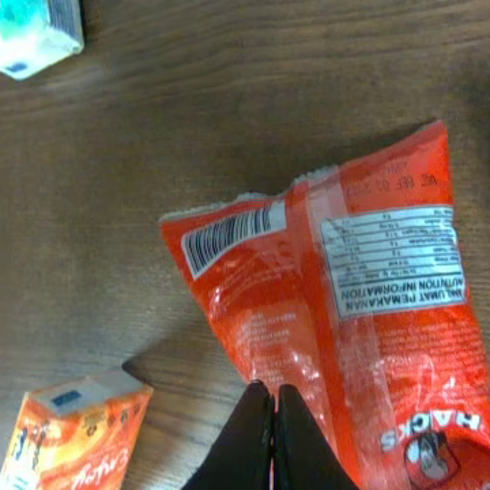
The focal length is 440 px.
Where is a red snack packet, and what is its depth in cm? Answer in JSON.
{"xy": [320, 266], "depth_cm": 13.3}
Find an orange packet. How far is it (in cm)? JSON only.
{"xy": [80, 415], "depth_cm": 17.5}
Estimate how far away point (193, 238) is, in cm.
16.1
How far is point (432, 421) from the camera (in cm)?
12.8
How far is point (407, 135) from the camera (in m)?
0.165
